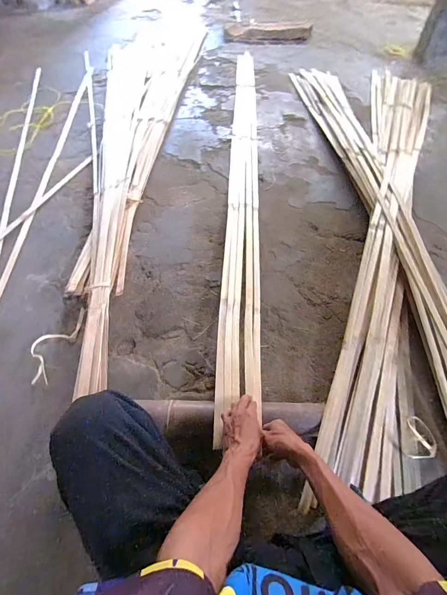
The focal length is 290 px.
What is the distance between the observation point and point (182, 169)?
1.08m

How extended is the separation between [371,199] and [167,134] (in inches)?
32.54

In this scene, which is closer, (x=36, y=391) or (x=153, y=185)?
(x=36, y=391)

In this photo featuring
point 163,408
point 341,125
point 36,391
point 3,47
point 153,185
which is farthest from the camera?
point 3,47

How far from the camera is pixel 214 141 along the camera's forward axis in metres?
1.18

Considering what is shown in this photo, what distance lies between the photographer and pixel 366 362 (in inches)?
27.03

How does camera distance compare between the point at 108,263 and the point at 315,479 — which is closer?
the point at 315,479

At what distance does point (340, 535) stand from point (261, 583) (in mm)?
109

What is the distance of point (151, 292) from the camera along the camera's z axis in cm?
82.4

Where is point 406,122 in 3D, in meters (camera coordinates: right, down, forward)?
(0.722, -0.690, 1.146)

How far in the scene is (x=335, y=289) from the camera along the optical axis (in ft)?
2.75

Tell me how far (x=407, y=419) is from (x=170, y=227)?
825 mm

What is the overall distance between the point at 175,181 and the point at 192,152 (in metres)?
0.19

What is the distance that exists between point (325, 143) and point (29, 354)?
4.019ft

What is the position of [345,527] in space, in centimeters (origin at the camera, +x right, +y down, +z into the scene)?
(14.4, 27.2, 34.3)

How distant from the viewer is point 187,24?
170.5 cm

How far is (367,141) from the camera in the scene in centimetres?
108.4

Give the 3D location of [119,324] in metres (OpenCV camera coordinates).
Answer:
(-0.272, 0.070, 0.763)

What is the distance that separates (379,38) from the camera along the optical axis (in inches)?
67.93

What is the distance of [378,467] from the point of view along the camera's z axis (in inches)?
23.61

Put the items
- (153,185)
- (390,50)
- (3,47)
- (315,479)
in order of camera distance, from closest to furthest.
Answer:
1. (315,479)
2. (153,185)
3. (3,47)
4. (390,50)

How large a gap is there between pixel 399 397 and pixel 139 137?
1.19 metres

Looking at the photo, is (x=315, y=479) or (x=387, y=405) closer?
(x=315, y=479)
